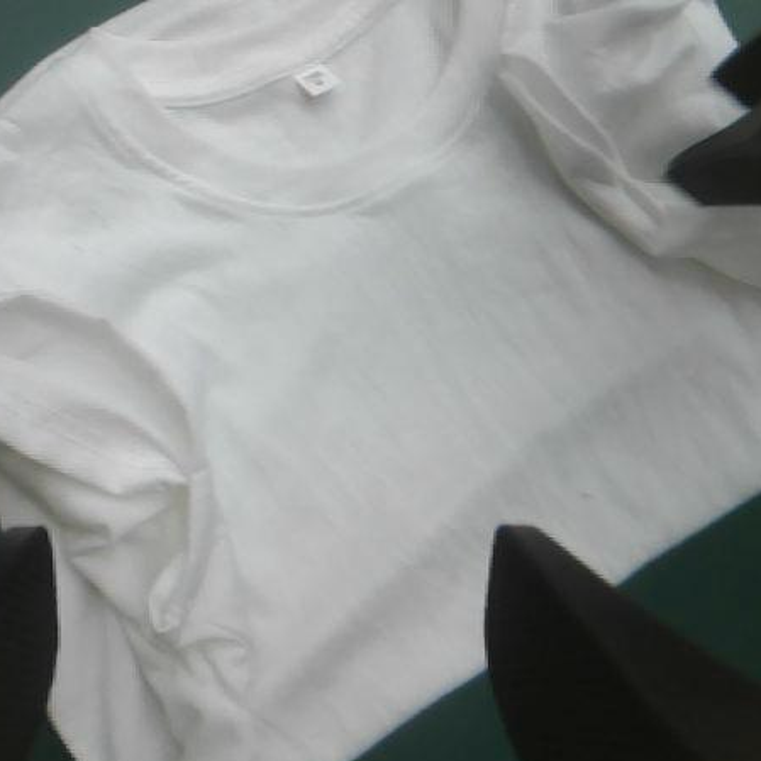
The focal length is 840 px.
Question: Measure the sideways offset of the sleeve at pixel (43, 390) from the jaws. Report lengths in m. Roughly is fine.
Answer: Left: 0.08 metres.

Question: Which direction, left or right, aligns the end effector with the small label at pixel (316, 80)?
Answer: Right.

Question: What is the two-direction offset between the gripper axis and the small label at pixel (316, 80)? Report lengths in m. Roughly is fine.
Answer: Right: 0.02 metres; up: 0.06 metres.

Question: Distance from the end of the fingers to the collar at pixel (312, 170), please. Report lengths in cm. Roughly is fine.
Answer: 26 centimetres.

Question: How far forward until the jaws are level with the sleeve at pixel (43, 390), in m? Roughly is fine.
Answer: 0.16 metres.

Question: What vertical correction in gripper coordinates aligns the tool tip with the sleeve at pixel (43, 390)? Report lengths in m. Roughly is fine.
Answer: Down: 0.04 metres.

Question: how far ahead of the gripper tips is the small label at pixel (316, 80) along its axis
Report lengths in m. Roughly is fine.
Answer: 0.28 metres.

